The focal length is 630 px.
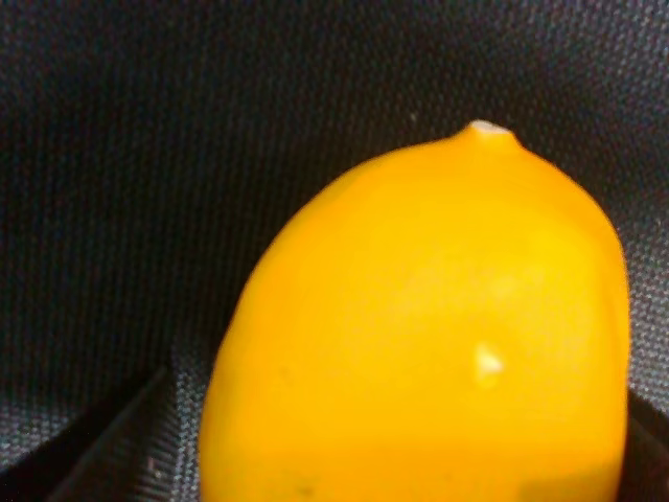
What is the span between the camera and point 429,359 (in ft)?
0.24

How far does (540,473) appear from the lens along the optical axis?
0.07 m

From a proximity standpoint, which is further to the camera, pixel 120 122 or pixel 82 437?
pixel 120 122

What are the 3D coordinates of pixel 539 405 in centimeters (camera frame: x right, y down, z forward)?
(2.3, 1.8, 7.5)

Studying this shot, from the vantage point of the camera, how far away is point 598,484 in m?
0.08

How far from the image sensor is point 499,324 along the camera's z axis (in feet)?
0.24

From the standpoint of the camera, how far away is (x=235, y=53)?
106 millimetres

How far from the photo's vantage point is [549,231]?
0.258 ft

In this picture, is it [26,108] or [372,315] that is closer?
[372,315]

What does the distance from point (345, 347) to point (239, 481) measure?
0.02 metres

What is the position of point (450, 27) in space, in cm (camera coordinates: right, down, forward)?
(1.9, -3.9, 10.8)

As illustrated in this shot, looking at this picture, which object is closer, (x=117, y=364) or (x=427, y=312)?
(x=427, y=312)

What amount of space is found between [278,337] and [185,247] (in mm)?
44

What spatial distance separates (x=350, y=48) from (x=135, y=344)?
6.7 cm

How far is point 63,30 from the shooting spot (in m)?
0.10

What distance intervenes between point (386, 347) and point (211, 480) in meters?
0.03

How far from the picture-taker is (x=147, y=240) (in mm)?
114

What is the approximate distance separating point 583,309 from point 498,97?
0.05m

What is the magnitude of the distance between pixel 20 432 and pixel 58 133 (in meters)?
0.06

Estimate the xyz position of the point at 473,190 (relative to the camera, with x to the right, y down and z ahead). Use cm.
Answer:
(1.7, -0.8, 8.0)

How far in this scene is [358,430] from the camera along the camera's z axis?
74 mm
